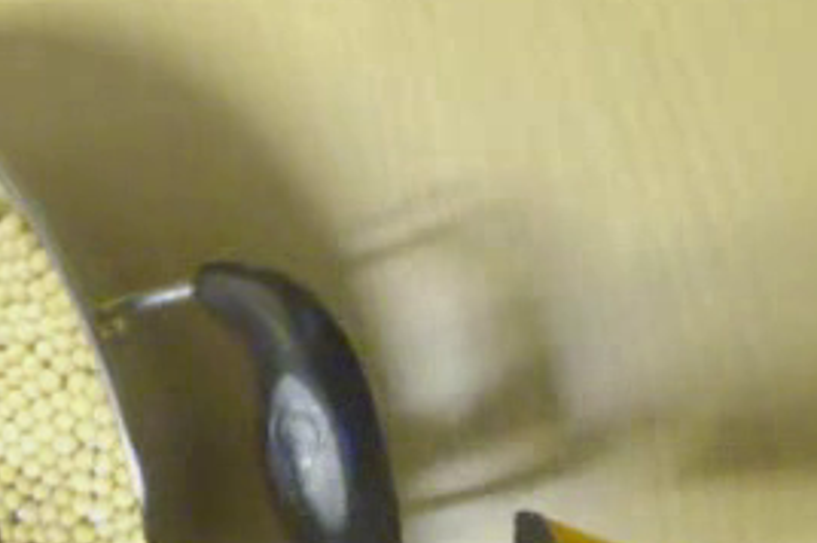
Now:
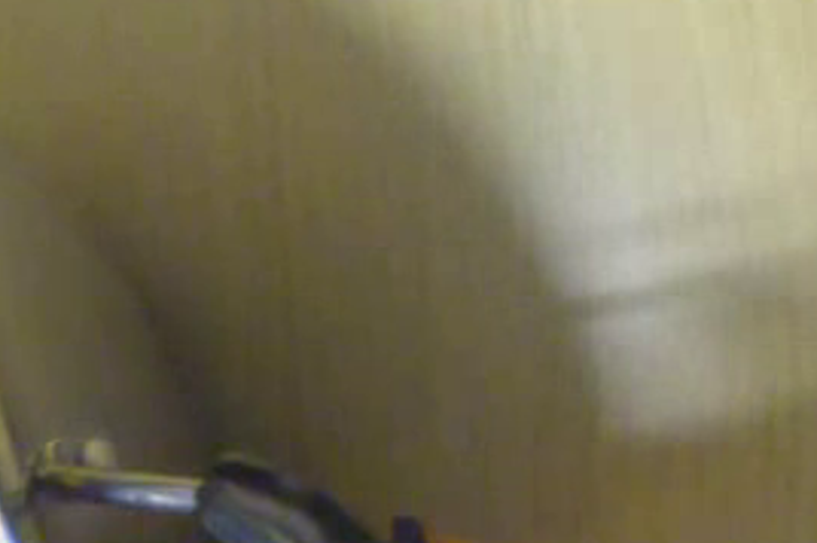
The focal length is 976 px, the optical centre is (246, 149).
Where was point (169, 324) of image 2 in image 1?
[125, 290]
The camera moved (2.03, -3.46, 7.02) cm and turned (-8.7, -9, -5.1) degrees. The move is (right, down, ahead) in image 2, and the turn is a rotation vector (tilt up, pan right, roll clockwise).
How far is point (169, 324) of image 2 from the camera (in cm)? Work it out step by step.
Same point in image 1: (125, 290)
Lens distortion: too large to triangulate
Depth by eye ≈ 17.5 cm
